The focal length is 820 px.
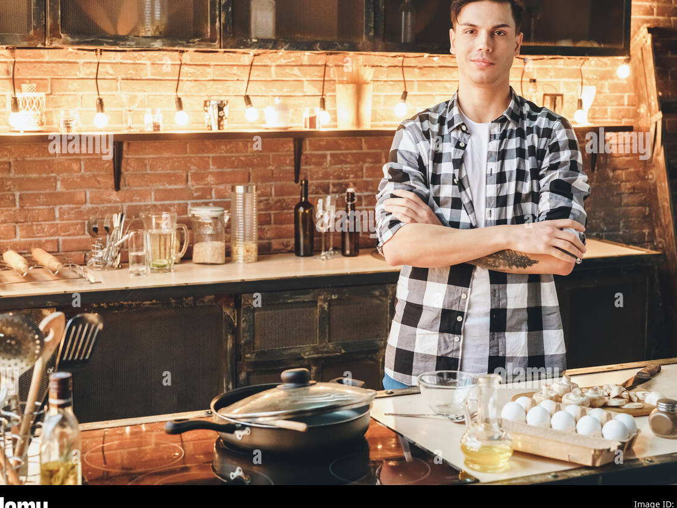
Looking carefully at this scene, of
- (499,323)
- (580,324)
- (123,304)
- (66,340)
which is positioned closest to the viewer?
(66,340)

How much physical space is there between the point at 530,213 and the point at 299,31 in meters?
1.68

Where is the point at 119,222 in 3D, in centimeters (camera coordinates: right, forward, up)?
(-94, 349, 13)

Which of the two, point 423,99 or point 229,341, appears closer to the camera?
point 229,341

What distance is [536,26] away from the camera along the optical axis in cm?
393

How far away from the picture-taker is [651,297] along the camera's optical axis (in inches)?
166

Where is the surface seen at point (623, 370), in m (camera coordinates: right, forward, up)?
(0.74, 2.11, -0.30)

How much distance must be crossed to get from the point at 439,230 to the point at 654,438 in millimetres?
800

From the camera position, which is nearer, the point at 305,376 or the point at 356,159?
the point at 305,376

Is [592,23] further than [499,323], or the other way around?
[592,23]

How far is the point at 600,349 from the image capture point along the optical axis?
3829 mm

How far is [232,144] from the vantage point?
381 centimetres

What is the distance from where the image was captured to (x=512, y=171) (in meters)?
2.27

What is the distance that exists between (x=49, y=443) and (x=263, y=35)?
2.54m

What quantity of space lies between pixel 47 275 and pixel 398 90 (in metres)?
1.92

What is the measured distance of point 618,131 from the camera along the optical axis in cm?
438

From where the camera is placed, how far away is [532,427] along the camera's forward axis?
153 cm

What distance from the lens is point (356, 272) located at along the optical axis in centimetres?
339

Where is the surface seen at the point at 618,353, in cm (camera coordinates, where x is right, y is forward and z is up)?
(133, 387, -47)

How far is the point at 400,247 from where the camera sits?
2.22 meters

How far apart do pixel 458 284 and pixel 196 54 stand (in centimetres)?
205

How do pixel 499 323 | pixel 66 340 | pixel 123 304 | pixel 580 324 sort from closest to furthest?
pixel 66 340 → pixel 499 323 → pixel 123 304 → pixel 580 324

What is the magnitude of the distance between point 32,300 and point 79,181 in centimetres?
80
